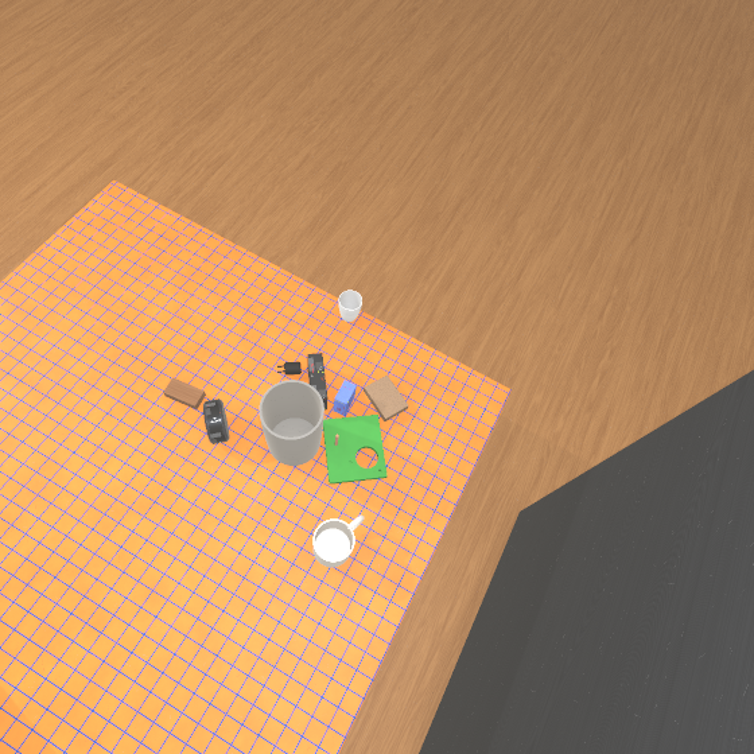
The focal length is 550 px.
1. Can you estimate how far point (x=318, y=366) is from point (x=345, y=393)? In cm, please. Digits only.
8.2
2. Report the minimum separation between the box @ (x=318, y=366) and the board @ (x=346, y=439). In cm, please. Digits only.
2.5
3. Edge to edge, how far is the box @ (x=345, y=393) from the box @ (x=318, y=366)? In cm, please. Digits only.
1.4
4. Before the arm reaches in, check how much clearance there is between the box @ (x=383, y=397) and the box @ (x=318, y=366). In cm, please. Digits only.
8.3
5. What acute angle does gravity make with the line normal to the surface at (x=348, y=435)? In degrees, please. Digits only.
0
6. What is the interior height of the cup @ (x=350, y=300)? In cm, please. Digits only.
6.0
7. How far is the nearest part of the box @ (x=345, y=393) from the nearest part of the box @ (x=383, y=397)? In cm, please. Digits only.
2.6
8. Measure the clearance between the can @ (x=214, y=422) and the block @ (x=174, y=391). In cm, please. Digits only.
2.7
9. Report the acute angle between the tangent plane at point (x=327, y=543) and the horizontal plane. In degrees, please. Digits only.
0
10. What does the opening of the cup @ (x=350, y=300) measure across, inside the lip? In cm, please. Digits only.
4.9
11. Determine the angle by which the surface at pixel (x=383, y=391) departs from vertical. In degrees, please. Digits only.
90
